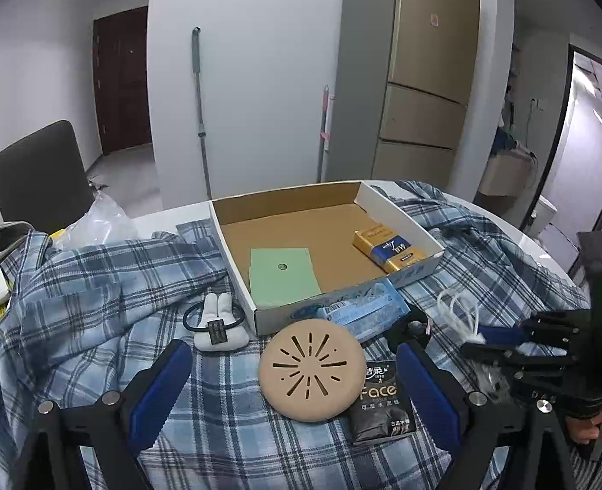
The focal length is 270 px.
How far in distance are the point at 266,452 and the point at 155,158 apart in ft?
4.473

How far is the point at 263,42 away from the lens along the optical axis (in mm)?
1007

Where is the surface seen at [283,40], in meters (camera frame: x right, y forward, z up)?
(-0.079, 1.028, 1.011)

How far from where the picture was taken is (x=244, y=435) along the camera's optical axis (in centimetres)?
15.2

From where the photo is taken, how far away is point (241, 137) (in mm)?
1264

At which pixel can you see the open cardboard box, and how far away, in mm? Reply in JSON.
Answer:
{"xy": [399, 217], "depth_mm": 357}

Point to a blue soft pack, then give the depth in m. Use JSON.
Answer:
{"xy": [364, 312], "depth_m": 0.214}

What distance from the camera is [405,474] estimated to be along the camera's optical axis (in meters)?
0.128

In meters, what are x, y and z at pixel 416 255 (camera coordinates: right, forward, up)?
(0.143, 0.310, -0.011)

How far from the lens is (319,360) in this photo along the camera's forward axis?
0.182 m

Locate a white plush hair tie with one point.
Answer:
(219,326)

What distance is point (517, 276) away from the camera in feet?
0.977

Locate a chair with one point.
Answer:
(39,169)

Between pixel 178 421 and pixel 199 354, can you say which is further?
pixel 199 354

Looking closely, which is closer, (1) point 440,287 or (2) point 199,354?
(2) point 199,354

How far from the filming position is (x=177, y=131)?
1.118 metres

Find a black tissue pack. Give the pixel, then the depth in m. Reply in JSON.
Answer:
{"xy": [384, 408], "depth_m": 0.156}

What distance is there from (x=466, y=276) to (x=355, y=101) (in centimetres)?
109.4

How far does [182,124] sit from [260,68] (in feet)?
1.517

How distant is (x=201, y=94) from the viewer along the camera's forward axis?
1062 mm

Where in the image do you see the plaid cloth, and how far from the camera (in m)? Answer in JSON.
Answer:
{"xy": [78, 286], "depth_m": 0.177}
